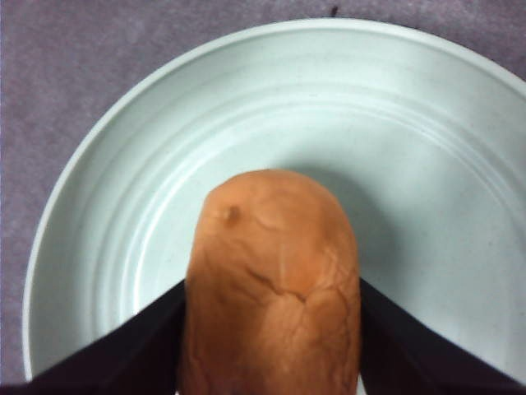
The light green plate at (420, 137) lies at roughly 0.130 m from the camera.
